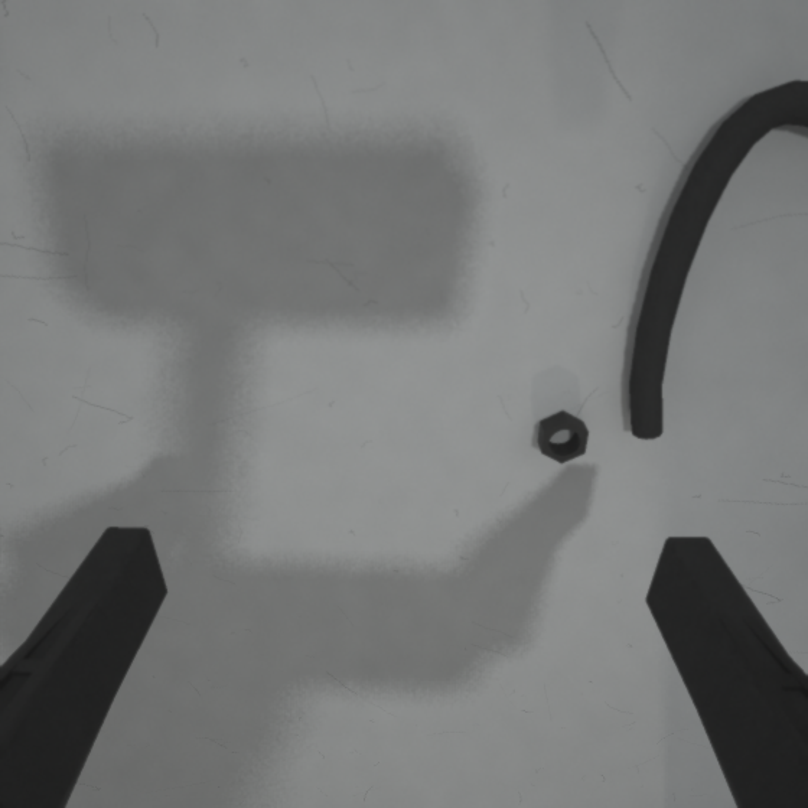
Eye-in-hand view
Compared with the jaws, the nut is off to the right.
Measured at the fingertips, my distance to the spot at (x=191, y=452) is 6.4 centimeters.
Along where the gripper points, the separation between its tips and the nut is 3.3 centimeters.
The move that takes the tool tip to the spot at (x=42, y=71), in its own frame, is 6.3 centimeters to the left, 7.6 centimeters up and 3.8 centimeters forward.
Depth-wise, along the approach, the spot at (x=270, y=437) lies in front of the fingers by 3.6 centimeters.
